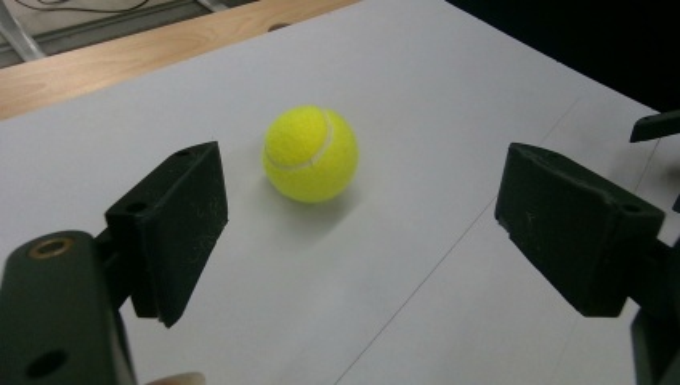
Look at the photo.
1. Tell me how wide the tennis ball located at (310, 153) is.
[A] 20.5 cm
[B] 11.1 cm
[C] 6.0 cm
[C]
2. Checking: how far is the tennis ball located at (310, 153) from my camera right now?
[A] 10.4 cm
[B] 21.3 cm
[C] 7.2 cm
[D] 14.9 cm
[B]
